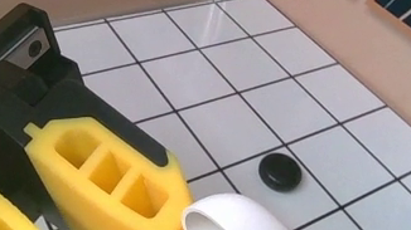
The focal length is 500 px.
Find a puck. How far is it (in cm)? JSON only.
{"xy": [279, 171], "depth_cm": 55.9}
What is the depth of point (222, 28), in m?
0.78
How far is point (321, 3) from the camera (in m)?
0.77
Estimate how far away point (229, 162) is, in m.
0.58
